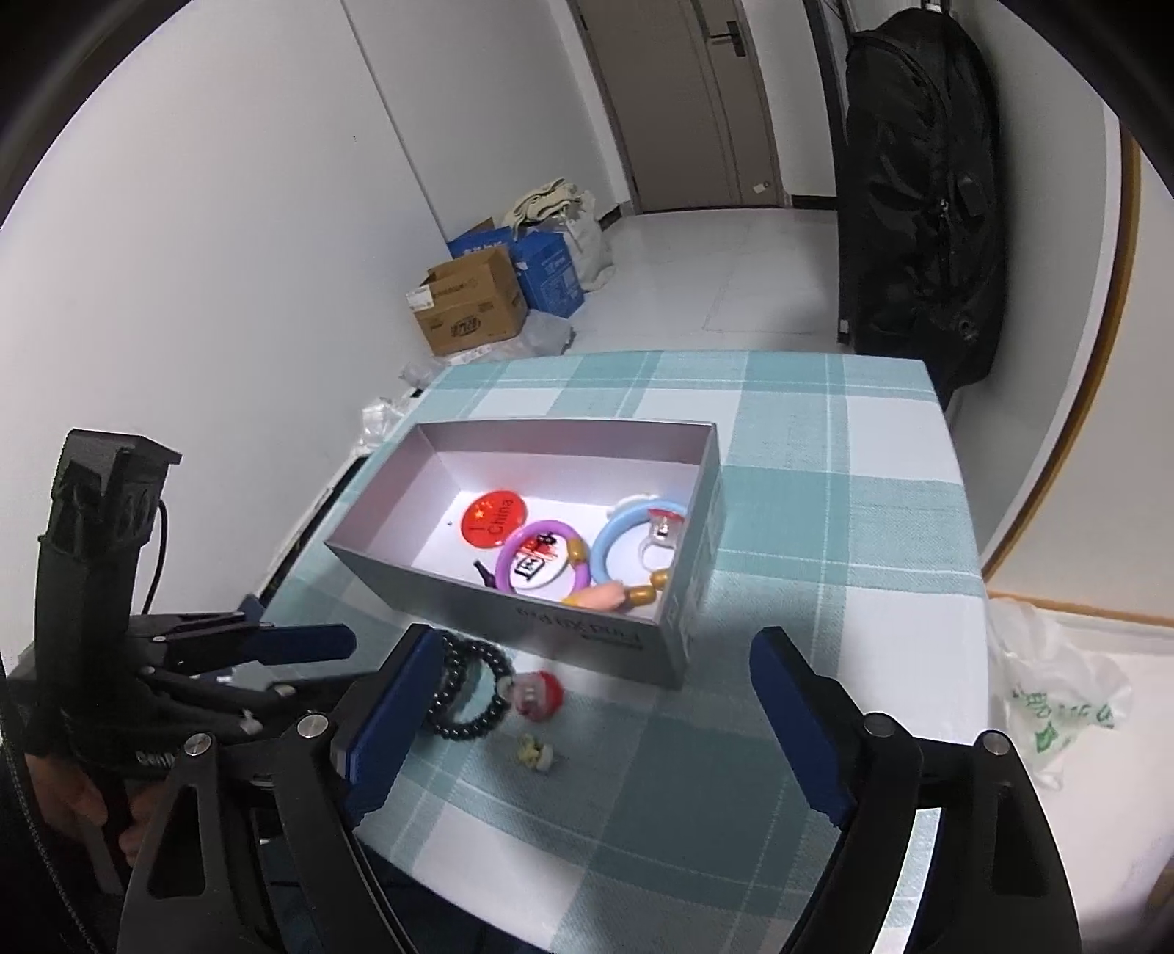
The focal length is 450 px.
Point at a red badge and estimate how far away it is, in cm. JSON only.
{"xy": [494, 519], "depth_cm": 26.3}
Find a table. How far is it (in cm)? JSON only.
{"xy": [844, 456], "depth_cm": 23.1}
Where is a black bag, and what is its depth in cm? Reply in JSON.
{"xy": [925, 199], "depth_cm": 24.1}
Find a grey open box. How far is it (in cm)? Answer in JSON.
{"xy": [588, 639], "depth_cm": 15.9}
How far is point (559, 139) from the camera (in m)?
1.560
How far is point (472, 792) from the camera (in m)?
0.164
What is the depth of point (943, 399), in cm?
46.3
